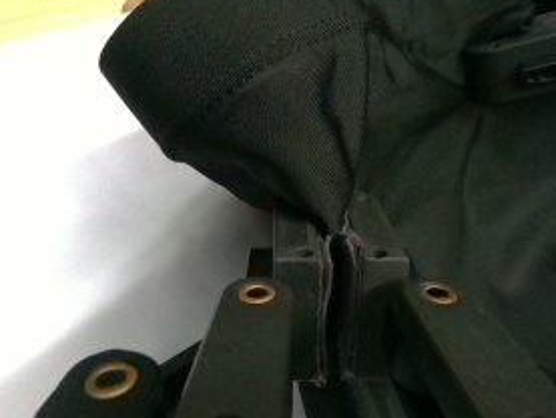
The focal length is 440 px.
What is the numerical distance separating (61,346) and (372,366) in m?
0.097

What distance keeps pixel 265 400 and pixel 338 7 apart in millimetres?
95

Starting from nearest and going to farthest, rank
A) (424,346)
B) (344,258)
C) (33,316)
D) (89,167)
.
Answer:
(424,346)
(344,258)
(33,316)
(89,167)

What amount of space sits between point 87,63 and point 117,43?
0.122 metres

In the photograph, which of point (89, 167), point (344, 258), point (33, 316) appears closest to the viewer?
point (344, 258)

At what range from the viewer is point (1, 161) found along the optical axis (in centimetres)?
15.9

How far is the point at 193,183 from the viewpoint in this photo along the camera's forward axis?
17.7 cm

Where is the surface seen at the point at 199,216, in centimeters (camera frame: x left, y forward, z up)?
(3.0, 16.9, -0.3)

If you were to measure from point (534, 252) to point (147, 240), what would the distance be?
169 millimetres

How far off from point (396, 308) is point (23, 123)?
0.162 m

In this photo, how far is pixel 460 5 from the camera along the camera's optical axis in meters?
0.160

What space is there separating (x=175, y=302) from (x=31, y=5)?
0.197 m

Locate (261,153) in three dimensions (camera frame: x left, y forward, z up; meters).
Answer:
(0.003, 0.095, 0.012)

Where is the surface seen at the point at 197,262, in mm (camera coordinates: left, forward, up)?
(29, 158, -19)

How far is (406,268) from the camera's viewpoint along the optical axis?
80 millimetres

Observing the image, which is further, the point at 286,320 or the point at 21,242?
the point at 21,242

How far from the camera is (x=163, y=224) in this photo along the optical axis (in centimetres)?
16.3

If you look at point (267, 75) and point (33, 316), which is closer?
point (267, 75)

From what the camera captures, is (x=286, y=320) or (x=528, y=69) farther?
(x=528, y=69)

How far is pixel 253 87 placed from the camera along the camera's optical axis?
0.307ft

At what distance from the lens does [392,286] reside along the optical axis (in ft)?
0.266

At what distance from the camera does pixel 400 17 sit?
5.75 inches

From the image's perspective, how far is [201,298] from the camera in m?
0.152
